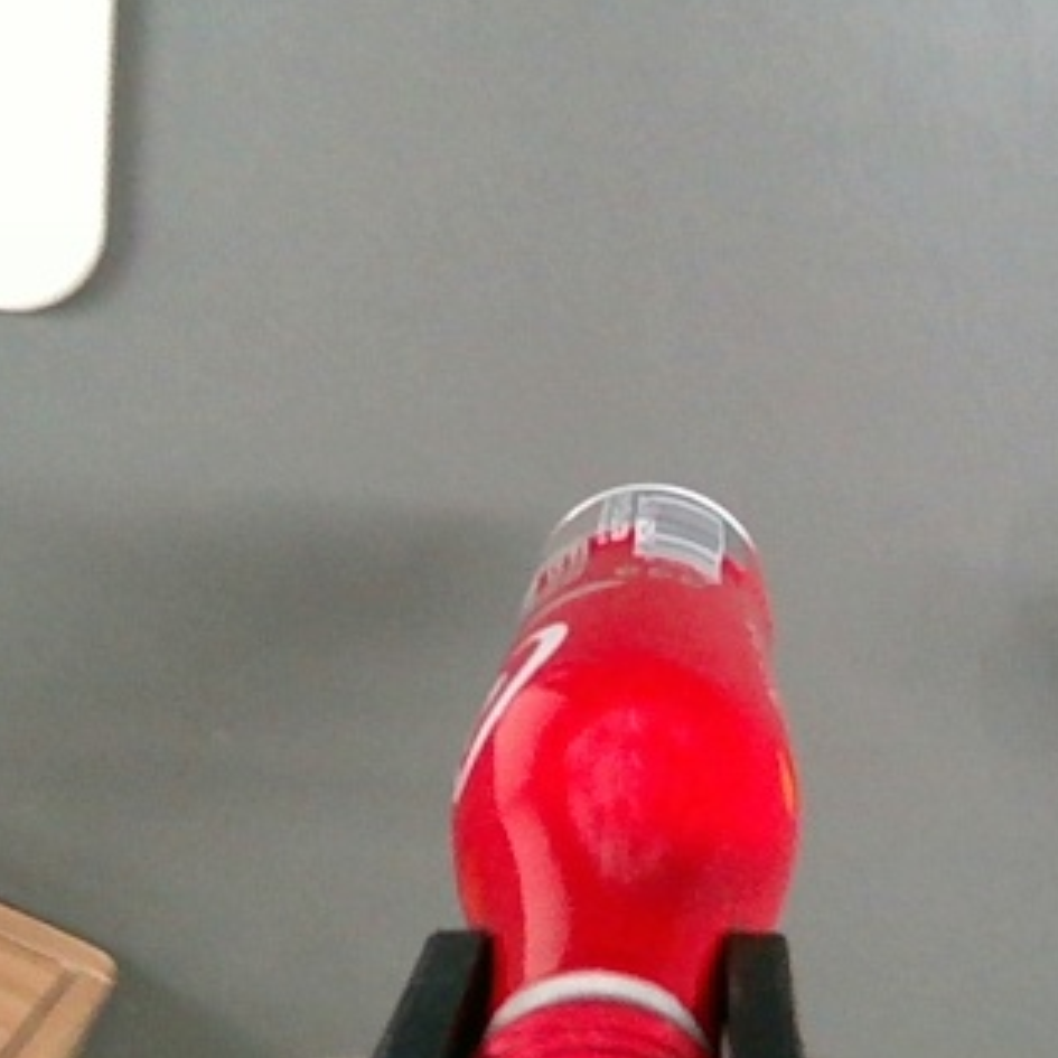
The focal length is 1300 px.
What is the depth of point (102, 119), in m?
0.449
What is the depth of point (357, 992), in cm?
54.4
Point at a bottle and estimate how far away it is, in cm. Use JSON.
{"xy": [629, 777], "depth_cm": 16.0}
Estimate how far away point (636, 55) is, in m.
0.455
